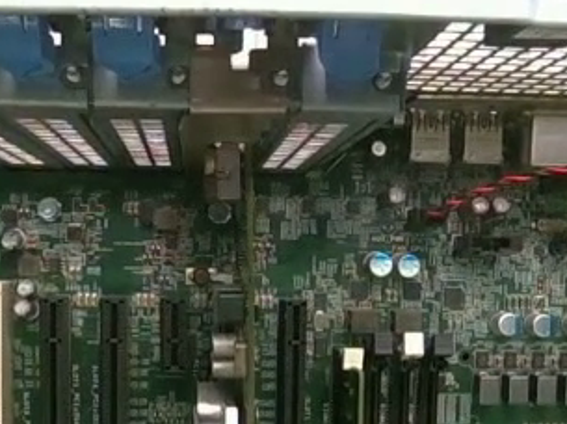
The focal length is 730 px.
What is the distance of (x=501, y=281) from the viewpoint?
0.27 metres

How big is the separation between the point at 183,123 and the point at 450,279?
14.0cm

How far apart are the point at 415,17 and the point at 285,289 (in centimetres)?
15.6

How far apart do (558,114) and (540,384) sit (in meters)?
0.09

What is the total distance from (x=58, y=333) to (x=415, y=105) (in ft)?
0.45

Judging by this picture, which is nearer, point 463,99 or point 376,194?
point 463,99

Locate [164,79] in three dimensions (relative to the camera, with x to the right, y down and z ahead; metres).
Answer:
(-0.023, -0.026, 0.146)

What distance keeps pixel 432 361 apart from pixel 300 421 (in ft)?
0.16

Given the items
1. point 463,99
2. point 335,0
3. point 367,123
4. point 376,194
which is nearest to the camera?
point 335,0

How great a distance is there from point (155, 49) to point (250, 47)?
20 mm

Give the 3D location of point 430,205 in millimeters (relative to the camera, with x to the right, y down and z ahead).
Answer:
(51, -2, 265)

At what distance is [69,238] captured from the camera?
24.8 cm

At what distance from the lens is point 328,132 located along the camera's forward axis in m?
0.18

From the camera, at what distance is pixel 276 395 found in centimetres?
25.1

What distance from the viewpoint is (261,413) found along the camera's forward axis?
0.25 metres

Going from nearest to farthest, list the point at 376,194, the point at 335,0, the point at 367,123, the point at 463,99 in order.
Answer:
the point at 335,0 → the point at 367,123 → the point at 463,99 → the point at 376,194

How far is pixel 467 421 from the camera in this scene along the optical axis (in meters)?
0.26

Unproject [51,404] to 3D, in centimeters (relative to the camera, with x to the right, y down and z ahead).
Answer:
(-7.9, 6.5, 23.8)

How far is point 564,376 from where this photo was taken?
26.3 centimetres

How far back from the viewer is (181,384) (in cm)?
24.9

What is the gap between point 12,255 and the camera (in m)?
0.25

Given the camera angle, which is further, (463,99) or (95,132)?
(463,99)

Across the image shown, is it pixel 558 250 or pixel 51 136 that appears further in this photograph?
pixel 558 250
